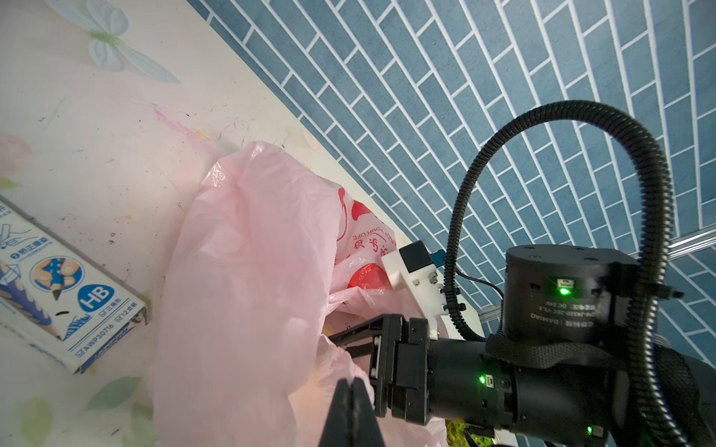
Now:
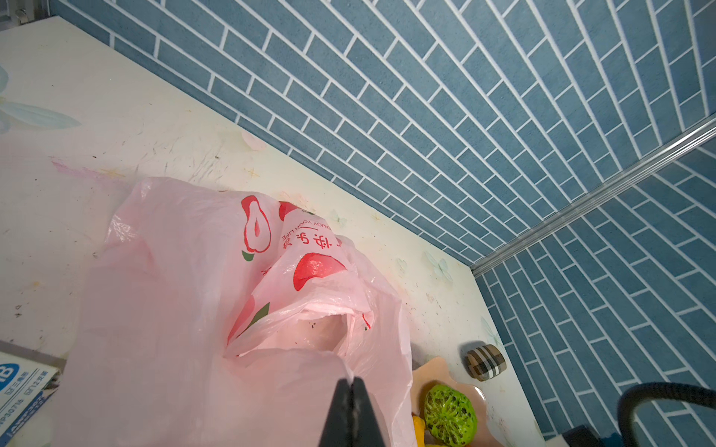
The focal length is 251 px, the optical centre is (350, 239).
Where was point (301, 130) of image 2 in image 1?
[356, 142]
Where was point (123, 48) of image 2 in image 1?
[218, 28]
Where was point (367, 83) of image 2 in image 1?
[430, 115]
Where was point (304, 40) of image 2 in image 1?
[384, 63]
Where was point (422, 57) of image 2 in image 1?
[485, 105]
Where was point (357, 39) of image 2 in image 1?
[432, 74]
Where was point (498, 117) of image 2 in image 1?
[539, 175]
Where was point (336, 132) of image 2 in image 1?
[387, 152]
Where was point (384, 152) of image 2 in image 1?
[426, 181]
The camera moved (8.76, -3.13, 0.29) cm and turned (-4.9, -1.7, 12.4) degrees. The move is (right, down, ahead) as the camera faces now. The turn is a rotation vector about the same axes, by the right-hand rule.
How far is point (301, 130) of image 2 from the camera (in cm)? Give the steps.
Match in image 1: (356, 142)
Lens distortion: small
With the camera's turn undone = (356, 142) rotated by (4.9, 1.7, -12.4) degrees = (340, 117)
Shift in x = 340 − 301 = 39 px
Pixels from centre = 340 − 350 = -10 px
Depth = (focal length × move right − pixels from centre × move ahead) / shift = (251 × 8.76 − (-10) × 0.29) / 39 = (2198.76 − (-2.9)) / 39 = 2201.66 / 39 = 56.5 cm
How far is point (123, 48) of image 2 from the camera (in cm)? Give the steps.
Match in image 1: (218, 28)
Lens distortion: small, but non-square pixels can throw off triangulation
Depth ≈ 44.3 cm
